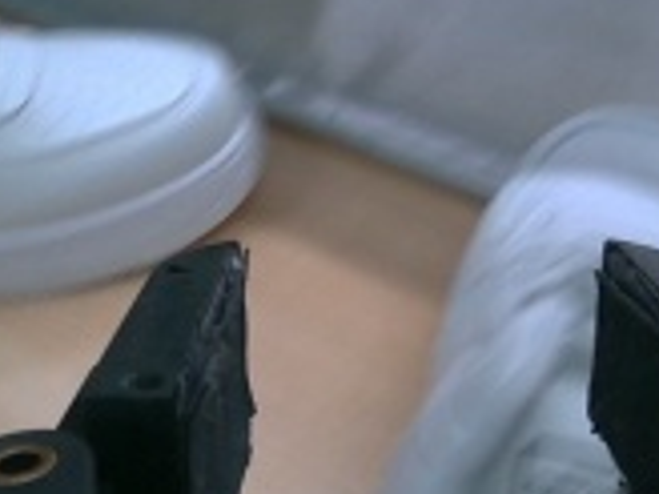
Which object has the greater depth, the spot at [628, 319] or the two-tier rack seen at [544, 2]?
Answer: two-tier rack seen at [544, 2]
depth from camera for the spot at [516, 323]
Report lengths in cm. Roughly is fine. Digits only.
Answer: 20
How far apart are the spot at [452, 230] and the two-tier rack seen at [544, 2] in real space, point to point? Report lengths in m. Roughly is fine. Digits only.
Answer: 0.18
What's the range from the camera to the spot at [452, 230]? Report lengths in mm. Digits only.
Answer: 329
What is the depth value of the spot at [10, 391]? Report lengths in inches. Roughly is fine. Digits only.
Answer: 11
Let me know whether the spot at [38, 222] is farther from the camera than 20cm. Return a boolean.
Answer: true
